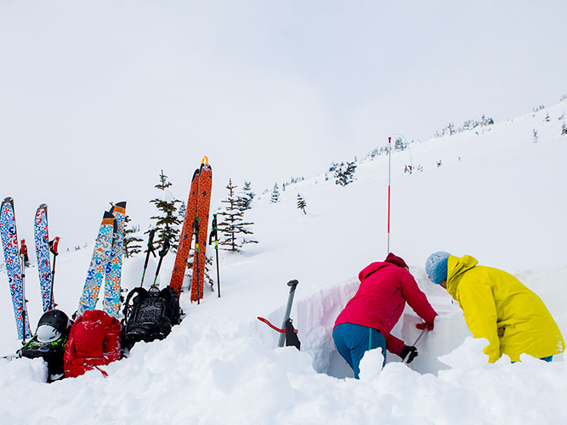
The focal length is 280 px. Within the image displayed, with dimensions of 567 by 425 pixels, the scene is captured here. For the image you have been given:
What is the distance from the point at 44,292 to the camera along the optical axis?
5989 mm

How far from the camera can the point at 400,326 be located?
3818mm

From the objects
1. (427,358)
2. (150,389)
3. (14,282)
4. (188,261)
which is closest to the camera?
(150,389)

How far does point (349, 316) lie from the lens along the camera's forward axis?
2.88 m

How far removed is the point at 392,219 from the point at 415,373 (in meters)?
8.34

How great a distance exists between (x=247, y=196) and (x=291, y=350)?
3504 centimetres

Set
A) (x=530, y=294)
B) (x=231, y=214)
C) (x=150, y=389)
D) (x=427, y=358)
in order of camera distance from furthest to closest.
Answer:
(x=231, y=214), (x=427, y=358), (x=530, y=294), (x=150, y=389)

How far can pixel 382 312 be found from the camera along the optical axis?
2.88 metres

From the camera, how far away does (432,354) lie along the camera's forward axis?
10.9 feet

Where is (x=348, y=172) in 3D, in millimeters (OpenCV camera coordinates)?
(8634, -5259, 37615)

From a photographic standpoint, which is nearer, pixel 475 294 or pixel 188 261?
pixel 475 294

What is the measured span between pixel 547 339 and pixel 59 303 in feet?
40.3

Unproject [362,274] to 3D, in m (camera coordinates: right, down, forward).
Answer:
(0.96, 0.76, 3.41)

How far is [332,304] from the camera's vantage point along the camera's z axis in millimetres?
4091

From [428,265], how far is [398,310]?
2.13ft

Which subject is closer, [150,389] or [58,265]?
[150,389]

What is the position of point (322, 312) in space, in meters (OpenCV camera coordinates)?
(0.55, 1.40, 3.96)

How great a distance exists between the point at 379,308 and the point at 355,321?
0.29 meters

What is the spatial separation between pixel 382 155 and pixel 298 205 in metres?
53.2

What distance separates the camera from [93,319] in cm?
364

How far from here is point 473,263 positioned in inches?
100

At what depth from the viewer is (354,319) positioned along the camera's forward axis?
111 inches

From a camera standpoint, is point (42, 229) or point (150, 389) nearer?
point (150, 389)
